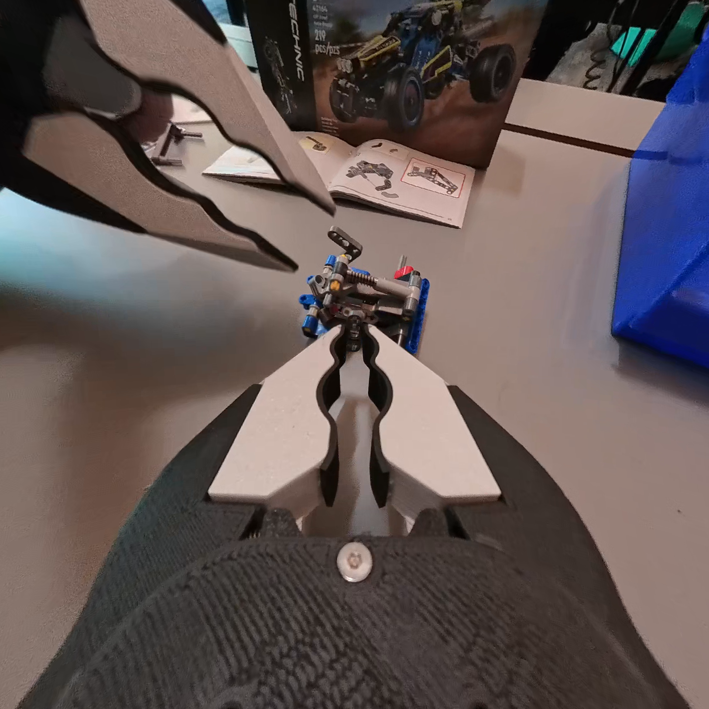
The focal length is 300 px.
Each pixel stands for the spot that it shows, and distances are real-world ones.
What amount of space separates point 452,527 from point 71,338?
26.2 centimetres

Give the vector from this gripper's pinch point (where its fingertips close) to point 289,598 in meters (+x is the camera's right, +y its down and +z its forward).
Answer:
(-0.010, 0.052, -0.107)

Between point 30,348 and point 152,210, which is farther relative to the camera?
point 30,348

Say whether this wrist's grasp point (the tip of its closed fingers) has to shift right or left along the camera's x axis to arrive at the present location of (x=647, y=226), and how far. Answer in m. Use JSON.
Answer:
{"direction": "right", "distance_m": 0.211}

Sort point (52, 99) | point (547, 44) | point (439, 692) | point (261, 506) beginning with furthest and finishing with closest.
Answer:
point (547, 44) > point (52, 99) > point (261, 506) > point (439, 692)

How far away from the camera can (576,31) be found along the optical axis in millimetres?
1426

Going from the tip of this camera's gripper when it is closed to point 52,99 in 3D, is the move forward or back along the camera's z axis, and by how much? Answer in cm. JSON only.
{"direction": "back", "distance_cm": 4.6}

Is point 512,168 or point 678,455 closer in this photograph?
point 678,455

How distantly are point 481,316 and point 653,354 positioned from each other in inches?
4.39

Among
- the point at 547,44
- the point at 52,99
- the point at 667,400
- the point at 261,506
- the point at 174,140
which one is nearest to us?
the point at 261,506

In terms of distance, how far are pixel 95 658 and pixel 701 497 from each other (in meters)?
0.242

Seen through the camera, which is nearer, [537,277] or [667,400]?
[667,400]

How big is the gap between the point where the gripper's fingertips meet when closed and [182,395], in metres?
0.116

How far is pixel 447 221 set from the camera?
26.5 cm

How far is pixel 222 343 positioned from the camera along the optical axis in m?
0.202

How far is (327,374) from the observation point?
9.9 cm

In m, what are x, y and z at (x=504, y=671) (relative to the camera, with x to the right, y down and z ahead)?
(0.020, 0.042, 0.039)

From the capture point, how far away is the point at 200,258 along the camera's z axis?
0.245 m

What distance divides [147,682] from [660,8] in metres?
1.823

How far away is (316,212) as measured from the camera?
278 mm

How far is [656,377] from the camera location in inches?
7.39

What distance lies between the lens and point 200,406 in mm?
179

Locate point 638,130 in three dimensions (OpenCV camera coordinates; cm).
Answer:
(34.0, -26.8, 35.6)

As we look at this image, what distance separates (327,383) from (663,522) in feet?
0.602

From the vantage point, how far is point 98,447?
0.166 m

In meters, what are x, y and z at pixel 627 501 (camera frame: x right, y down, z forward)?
(0.139, 0.075, 0.151)

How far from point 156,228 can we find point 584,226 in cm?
32.5
